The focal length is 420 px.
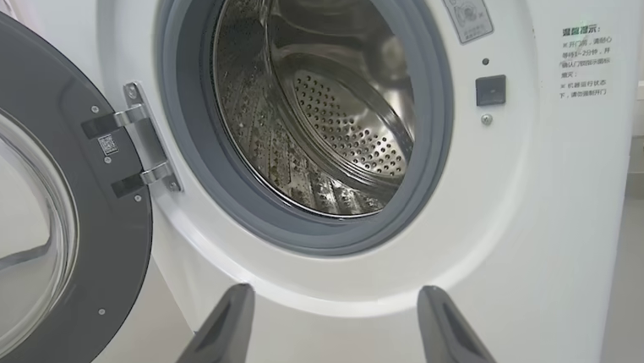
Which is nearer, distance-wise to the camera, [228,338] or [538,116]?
[228,338]

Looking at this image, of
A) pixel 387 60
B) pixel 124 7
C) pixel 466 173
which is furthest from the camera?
pixel 387 60

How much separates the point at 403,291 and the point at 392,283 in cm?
1.5

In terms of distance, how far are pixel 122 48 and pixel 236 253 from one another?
275mm

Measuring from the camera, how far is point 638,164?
40.04 inches

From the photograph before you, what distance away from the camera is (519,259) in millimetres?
363

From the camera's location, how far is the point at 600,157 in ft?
1.00

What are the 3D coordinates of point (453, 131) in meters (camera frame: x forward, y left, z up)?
(0.373, -0.113, 0.042)

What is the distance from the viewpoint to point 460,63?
34.9cm

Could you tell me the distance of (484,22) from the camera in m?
0.33

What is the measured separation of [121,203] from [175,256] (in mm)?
130

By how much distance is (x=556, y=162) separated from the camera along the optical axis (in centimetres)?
32.2

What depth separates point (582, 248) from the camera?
0.33 m

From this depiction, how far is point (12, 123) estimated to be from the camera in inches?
16.97

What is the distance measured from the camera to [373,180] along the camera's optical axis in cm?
81.3

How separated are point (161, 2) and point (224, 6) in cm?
7.0

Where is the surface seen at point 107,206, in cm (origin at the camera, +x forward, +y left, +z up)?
(49.6, 25.4, -3.0)

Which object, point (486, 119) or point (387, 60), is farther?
point (387, 60)

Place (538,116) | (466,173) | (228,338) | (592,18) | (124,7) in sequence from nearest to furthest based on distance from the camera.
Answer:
(228,338) < (592,18) < (538,116) < (466,173) < (124,7)

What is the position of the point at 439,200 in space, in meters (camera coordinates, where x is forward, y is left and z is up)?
(0.401, -0.111, -0.019)

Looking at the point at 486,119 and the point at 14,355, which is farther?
the point at 14,355

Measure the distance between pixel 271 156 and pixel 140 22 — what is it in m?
0.34

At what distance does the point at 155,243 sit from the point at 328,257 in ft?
0.92
